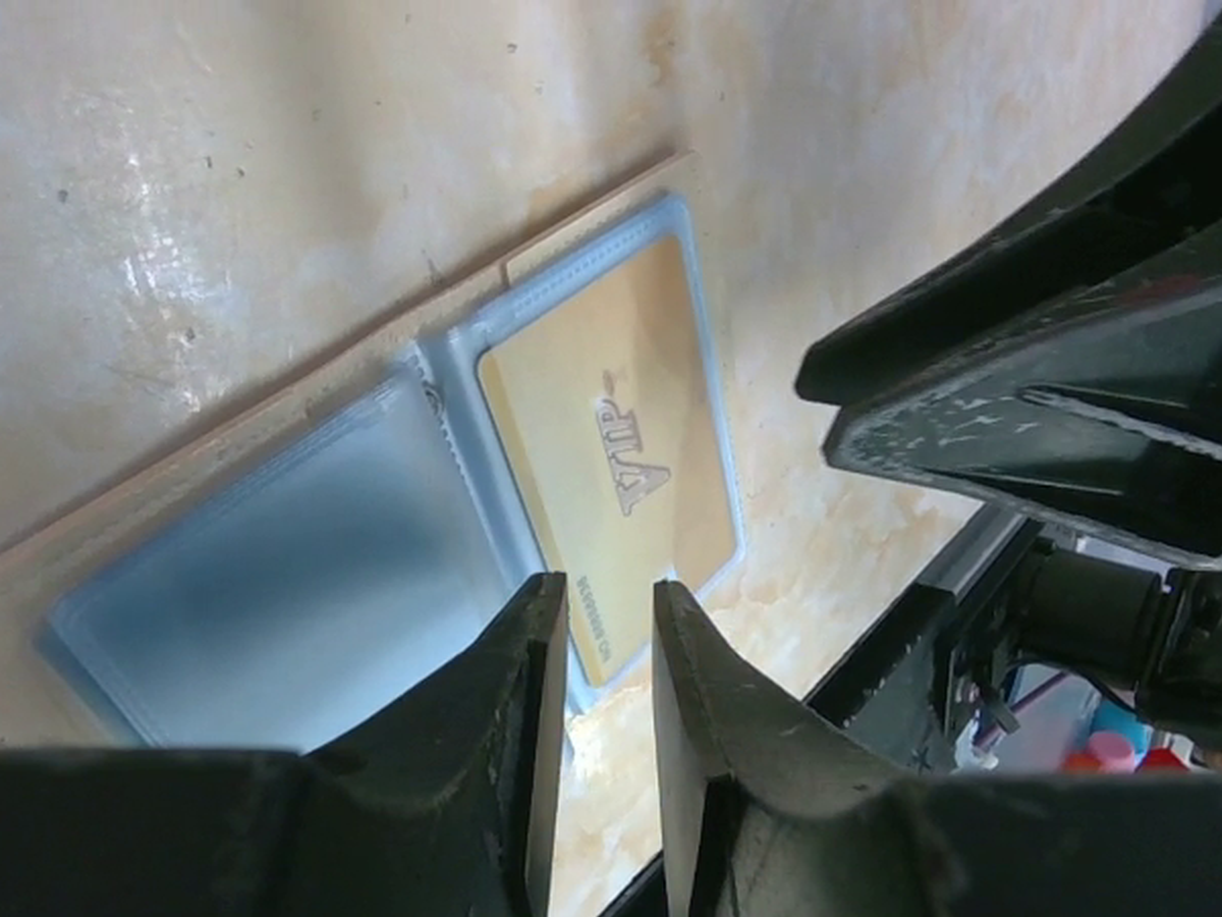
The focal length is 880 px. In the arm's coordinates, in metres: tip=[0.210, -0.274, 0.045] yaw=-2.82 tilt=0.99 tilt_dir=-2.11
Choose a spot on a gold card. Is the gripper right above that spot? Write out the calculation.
Gold card: at (597, 378)
Spot straight below the gripper: (488, 562)
Offset right in the picture: about 0.030 m
Offset up in the picture: about 0.032 m
Picture right, in the arm's axes = (cos(yaw), sin(yaw)) = (cos(-2.82), sin(-2.82)) = (-0.949, -0.316)
Picture up, in the arm's axes = (-sin(yaw), cos(yaw)) = (0.316, -0.949)
Move = offset right * picture right + offset up * picture up = 0.030 * (-0.949, -0.316) + 0.032 * (0.316, -0.949) = (-0.018, -0.040) m
Target = tip + move = (0.210, -0.274) + (-0.018, -0.040) = (0.192, -0.314) m
Length of the move = sqrt((-0.018)^2 + (-0.040)^2) = 0.044 m
Lined up (within 0.02 m)? 0.044 >= 0.02, so no
